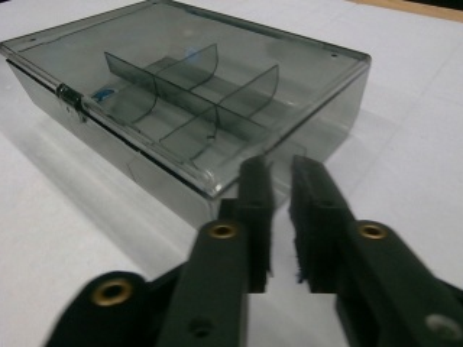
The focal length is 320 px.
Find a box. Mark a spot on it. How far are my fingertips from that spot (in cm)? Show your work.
Where the fingertips would meet: pixel (279, 191), depth ≈ 11.2 cm
Box: pixel (146, 100), depth ≈ 22.4 cm
Forward = object depth - fingertip depth = 22.4 - 11.2 = 11.2 cm
Right of the fingertips ≈ -8.5 cm
Down from the fingertips ≈ -5.8 cm
Total distance = sqrt(forward^2 + right^2 + down^2) = sqrt(11.2^2 + (-8.5)^2 + (-5.8)^2) = 15.2 cm
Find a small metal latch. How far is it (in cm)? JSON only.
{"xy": [70, 97], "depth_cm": 15.1}
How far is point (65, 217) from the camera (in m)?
0.161
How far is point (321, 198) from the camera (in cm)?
7.8
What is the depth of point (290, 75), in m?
0.209
